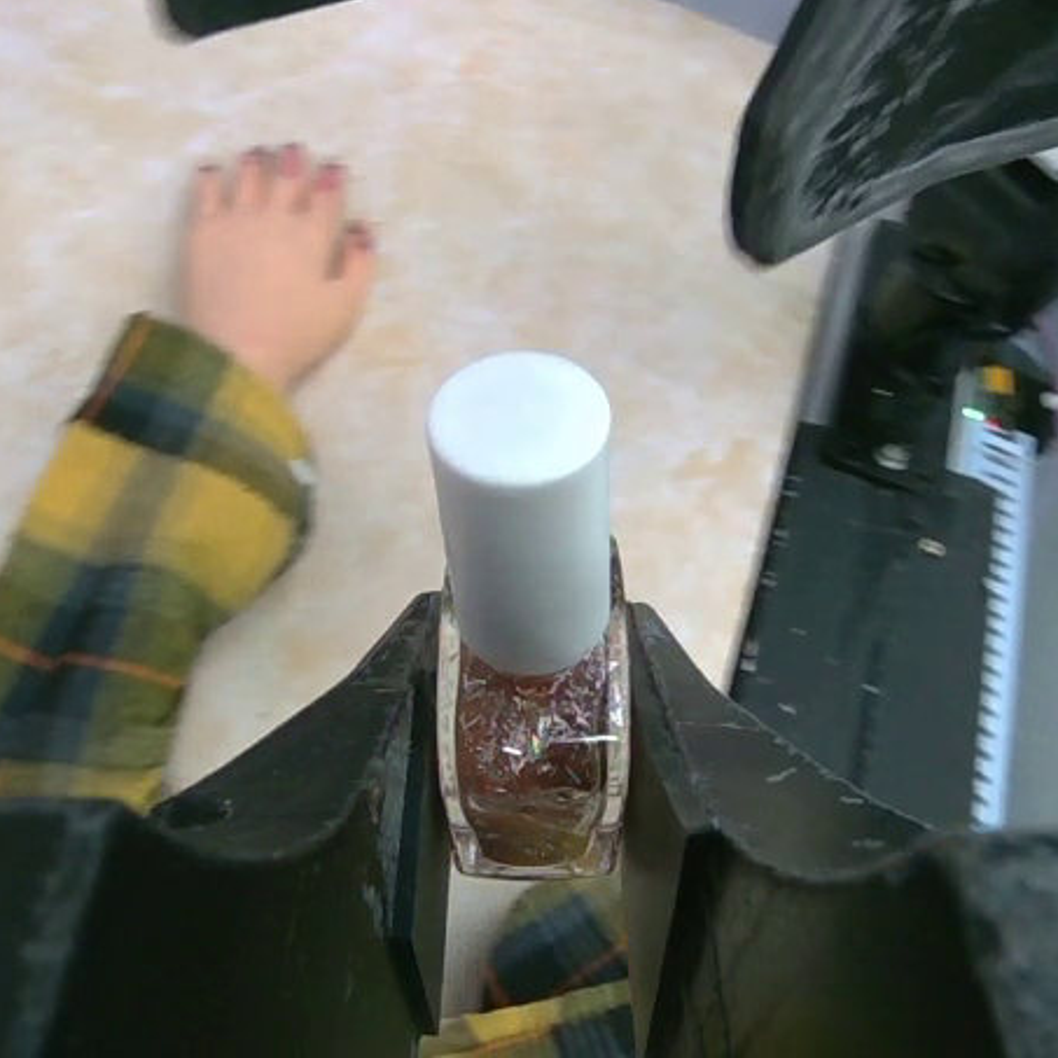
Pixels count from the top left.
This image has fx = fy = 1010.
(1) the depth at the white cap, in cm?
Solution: 8.1 cm.
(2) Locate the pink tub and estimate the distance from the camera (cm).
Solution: Not visible.
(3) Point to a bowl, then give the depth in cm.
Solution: Not in this picture.
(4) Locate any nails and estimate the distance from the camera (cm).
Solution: (293, 162), 52.0 cm
